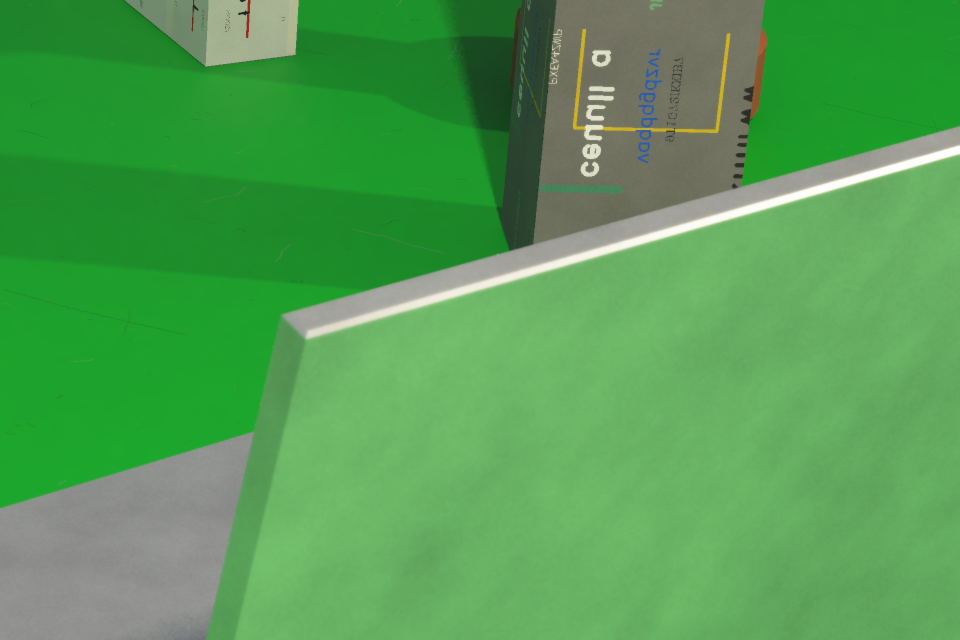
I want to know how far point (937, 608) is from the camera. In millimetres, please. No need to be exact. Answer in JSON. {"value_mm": 844}
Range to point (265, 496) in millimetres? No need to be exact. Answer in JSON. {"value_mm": 633}
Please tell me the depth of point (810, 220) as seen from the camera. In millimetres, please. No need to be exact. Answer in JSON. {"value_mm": 697}
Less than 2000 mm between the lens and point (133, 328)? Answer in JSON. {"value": true}
